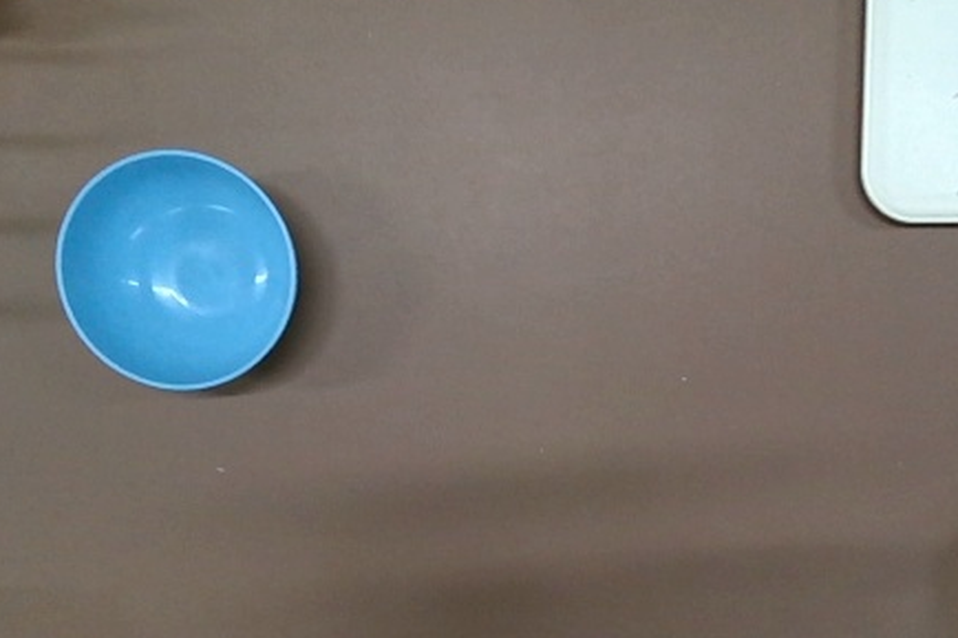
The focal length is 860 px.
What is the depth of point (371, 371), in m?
0.541
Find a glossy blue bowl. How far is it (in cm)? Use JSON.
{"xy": [177, 257], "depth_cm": 51.6}
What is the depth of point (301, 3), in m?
0.515
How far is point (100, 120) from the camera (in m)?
0.519
